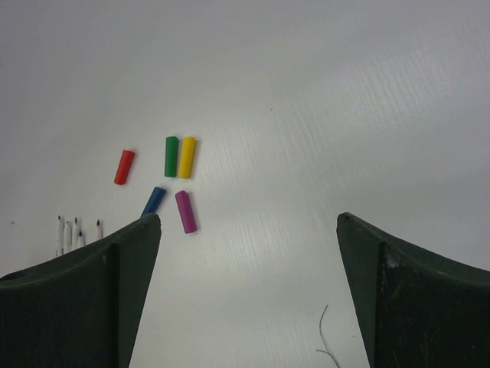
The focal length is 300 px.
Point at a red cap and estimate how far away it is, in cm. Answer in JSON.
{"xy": [128, 155], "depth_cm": 33.6}
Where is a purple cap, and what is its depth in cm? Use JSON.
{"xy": [182, 198], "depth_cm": 29.8}
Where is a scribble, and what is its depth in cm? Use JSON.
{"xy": [327, 350], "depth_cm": 23.5}
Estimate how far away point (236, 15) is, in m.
0.289
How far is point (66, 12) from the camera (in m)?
0.415
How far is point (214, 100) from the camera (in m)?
0.296
